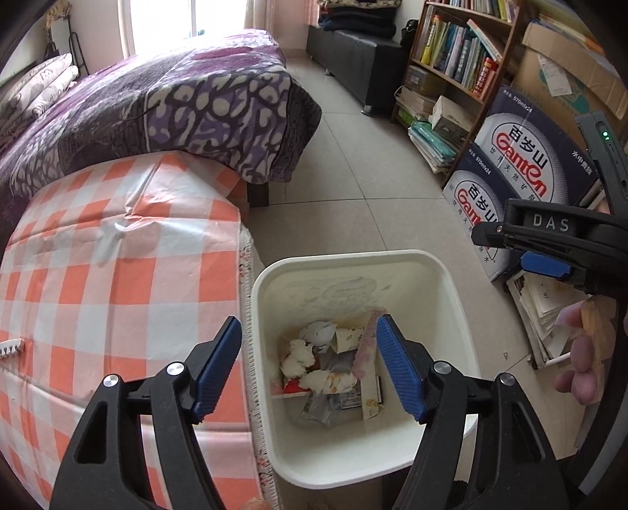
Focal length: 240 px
> Is the orange-and-white checkered table seen at (x=118, y=267) or the purple bed seen at (x=177, y=106) the nearer one?
Looks like the orange-and-white checkered table.
> Which one is farther, camera-wise: the white trash bin seen at (x=451, y=298) or the point at (x=221, y=124)?
Probably the point at (x=221, y=124).
> Check which of the point at (x=347, y=86) and the point at (x=247, y=381) is farther from the camera.
Farther: the point at (x=347, y=86)
> How far from the camera would you say the point at (x=277, y=466) is?
Maybe 14.3 cm.
> Let me know the depth of the point at (x=234, y=171).
45.1 cm from the camera.
> The orange-and-white checkered table seen at (x=118, y=267) and the white trash bin seen at (x=451, y=298): distance?
39.0 cm or so.
